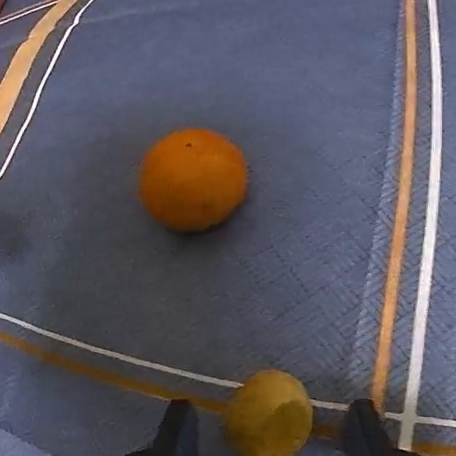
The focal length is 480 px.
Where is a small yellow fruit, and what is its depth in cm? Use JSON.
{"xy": [269, 418], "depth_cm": 11.6}
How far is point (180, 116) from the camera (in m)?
0.186
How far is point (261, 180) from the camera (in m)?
0.163
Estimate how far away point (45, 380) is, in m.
0.159
